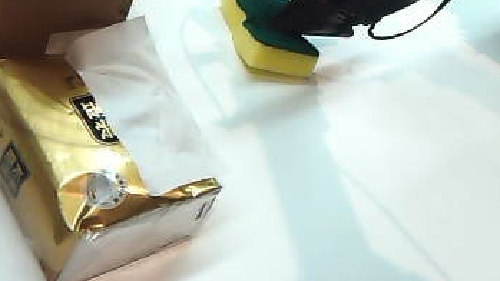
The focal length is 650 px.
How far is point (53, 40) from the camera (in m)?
0.427
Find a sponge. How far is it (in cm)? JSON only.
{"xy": [268, 49], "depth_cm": 59.5}
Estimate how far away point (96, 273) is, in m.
0.391
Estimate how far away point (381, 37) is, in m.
0.760
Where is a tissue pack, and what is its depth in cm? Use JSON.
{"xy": [90, 218], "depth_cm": 35.7}
